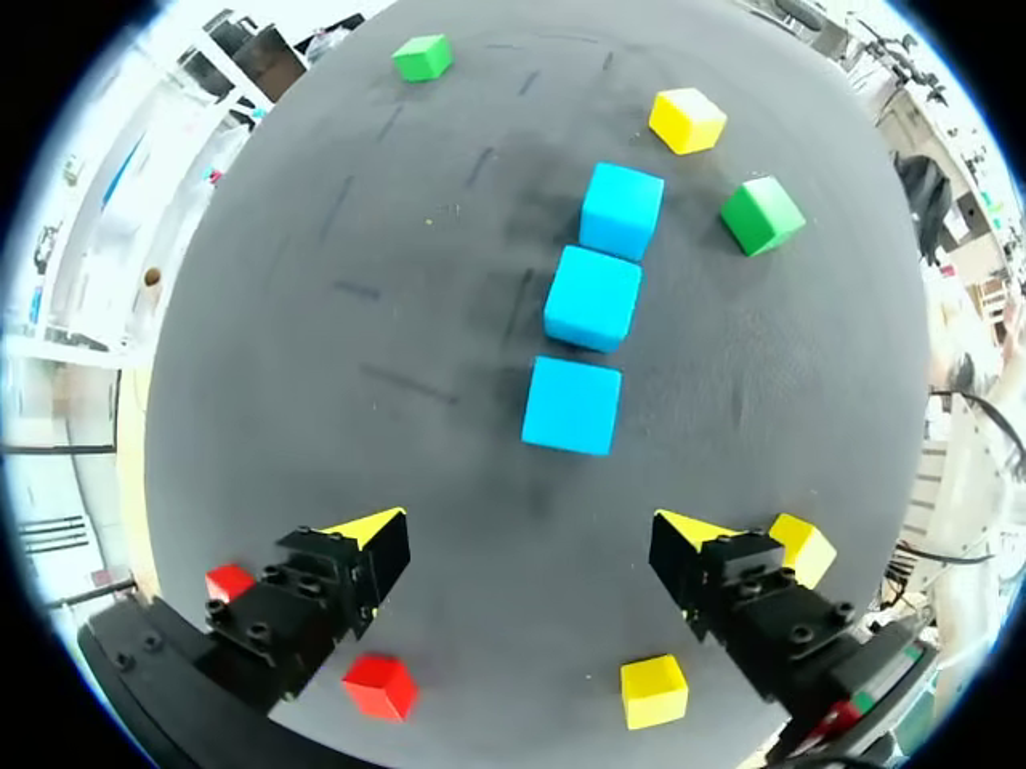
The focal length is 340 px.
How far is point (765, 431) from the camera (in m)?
0.135
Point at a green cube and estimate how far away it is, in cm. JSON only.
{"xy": [760, 212], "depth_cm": 11.3}
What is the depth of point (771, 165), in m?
0.142
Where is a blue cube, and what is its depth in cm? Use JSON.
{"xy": [574, 396], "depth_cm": 11.4}
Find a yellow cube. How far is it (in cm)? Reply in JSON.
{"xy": [690, 124], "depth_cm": 11.9}
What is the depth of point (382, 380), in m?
0.150
